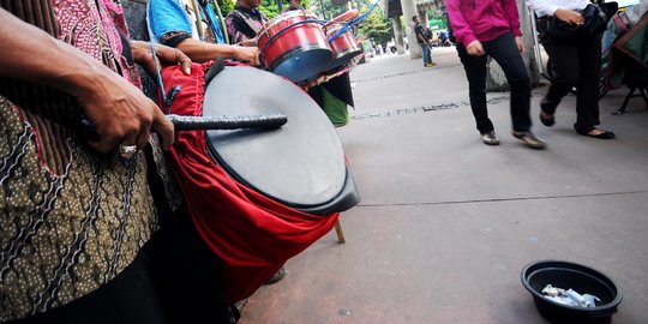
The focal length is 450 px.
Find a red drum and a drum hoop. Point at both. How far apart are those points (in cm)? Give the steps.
Red drum: at (294, 46), depth ≈ 170.3 cm
Drum hoop: at (282, 31), depth ≈ 172.0 cm
Gap across the image ≈ 7.6 cm
Depth gap = 172.0 − 170.3 = 1.7 cm
Straight-line distance = √(gap across the image² + depth gap²) = √(7.6² + 1.7²) = 7.8 cm
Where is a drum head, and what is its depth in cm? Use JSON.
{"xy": [277, 150], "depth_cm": 90.9}
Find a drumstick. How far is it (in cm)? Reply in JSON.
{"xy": [205, 124], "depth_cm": 82.2}
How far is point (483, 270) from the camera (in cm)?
147.5
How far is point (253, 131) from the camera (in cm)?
92.3
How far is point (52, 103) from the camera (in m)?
0.674
